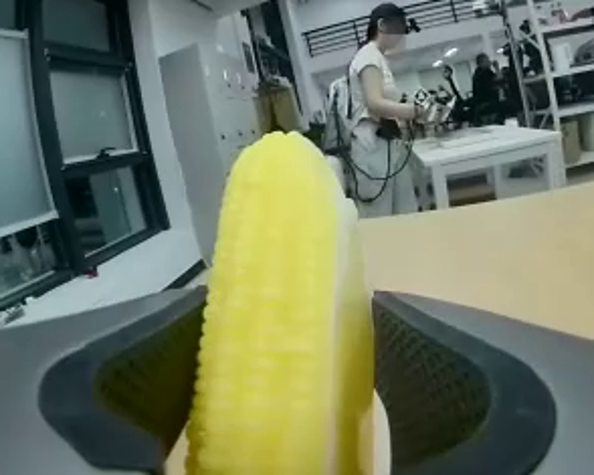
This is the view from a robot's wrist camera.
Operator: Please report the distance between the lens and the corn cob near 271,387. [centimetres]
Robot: 9.1
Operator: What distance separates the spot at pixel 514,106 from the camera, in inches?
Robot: 106.9
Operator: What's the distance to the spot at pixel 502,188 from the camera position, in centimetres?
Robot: 174.2
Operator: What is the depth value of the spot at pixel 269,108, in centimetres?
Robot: 348.9
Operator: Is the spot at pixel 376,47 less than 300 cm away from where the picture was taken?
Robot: Yes
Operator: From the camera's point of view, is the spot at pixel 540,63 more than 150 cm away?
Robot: Yes
